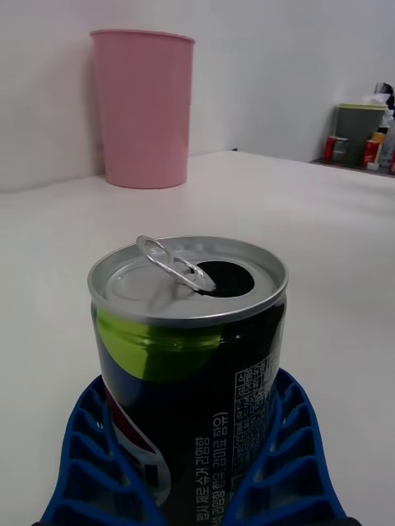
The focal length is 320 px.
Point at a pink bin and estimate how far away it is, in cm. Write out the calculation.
Location: (141, 108)
Opposite edges: (98, 107), (189, 112)
Size in pixels = sqrt((189 - 98)^2 + (112 - 107)^2) = 91 px
Real size: about 15.0 cm
Distance from the camera = focal length * real size / size in pixels = 320 * 15.0 / 91 = 52.7 cm
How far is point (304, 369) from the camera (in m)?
0.209
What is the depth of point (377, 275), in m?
0.323
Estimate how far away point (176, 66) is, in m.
0.483
